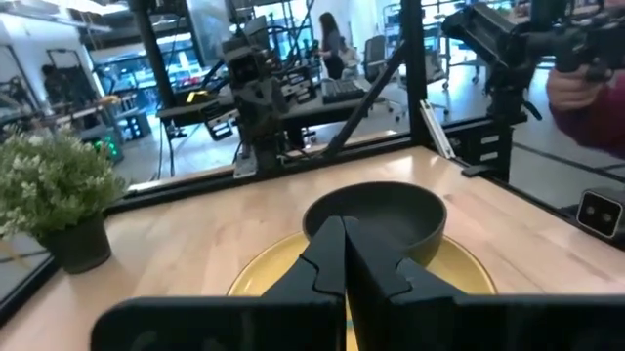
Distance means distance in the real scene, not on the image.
- the spot at (x=91, y=122) / the spot at (x=120, y=183) distance: 456 cm.
- the spot at (x=98, y=158) distance from viewpoint: 46 cm.
- sensor-to-spot at (x=91, y=122) distance: 413 cm.
